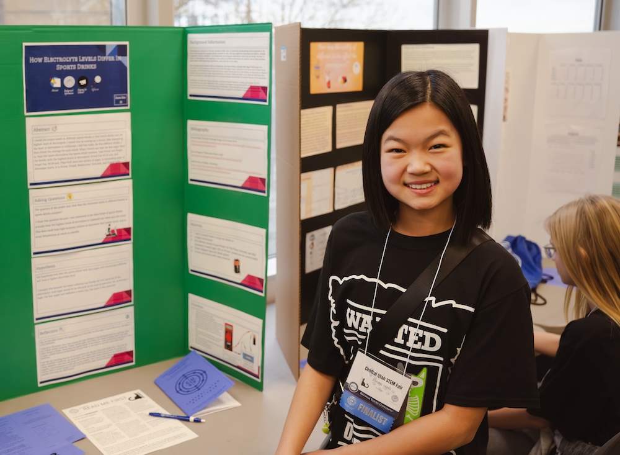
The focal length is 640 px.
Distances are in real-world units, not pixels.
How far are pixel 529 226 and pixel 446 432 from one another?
6.27 feet

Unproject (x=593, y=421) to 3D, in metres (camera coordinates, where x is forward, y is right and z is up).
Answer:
(1.40, 0.62, -0.42)

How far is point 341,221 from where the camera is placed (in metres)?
1.36

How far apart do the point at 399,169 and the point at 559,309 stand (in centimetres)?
130

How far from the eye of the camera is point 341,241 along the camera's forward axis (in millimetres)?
1339

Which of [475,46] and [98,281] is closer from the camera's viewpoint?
[98,281]

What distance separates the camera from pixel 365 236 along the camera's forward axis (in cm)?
132

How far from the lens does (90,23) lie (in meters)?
2.09

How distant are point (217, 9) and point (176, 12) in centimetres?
18

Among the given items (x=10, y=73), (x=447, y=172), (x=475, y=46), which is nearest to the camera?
(x=447, y=172)

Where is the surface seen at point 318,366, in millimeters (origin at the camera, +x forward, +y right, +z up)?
(1345, 18, -291)

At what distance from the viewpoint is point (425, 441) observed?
120cm

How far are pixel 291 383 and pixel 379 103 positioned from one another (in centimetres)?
104

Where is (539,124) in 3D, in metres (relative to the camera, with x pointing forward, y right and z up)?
(2.82, 1.01, 0.45)

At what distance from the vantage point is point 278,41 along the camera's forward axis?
191cm

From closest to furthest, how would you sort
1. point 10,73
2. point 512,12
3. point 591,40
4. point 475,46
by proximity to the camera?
point 10,73 < point 475,46 < point 591,40 < point 512,12

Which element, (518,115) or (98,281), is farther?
(518,115)

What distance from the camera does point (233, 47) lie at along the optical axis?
1.72 metres

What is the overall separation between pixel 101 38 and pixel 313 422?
1124 millimetres

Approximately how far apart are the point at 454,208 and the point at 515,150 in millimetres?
1633

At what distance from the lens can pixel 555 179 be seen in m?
2.84

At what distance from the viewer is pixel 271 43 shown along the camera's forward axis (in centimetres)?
163

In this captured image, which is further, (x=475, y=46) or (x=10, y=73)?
(x=475, y=46)
